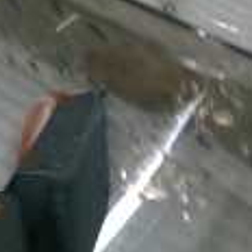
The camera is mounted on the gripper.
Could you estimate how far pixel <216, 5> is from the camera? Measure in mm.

It's about 302 millimeters away.

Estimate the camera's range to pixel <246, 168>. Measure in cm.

Close to 22 centimeters.

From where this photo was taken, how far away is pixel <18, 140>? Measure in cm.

Somewhere near 25 centimeters.

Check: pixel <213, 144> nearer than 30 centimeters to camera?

Yep

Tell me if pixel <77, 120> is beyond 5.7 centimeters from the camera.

Yep

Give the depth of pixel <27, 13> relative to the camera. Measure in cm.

I'd say 23 centimeters.

